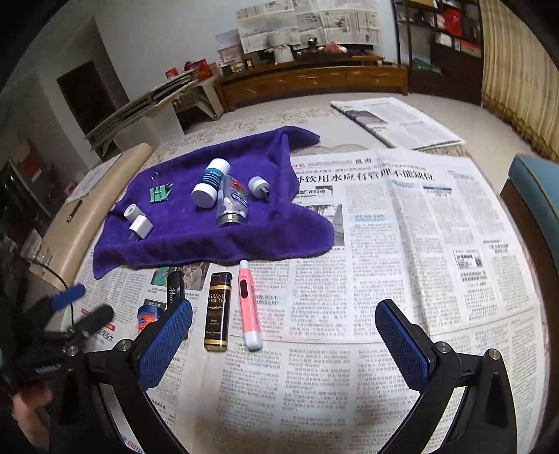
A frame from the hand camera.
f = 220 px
How far into the scene is the point at <393, 171>, counting from the camera?
approx. 25.8 cm
Estimate the real-world distance between the point at <328, 378> and the point at <393, 171>.
approx. 26.1 cm
In this picture, how far from the camera is the point at <327, 91>?
approx. 163.1 cm
Could you work out the distance between the point at <255, 298> and the point at <398, 181>?
approx. 22.5 cm
Let me check the distance from the point at <135, 313> to the point at <327, 91>.
approx. 212.1 cm
The point at <328, 378> is how far from the camera?
approx. 14.3 cm
Is the point at <255, 298> in front of the point at <398, 181>, as seen from the camera? (Y/N)
Y
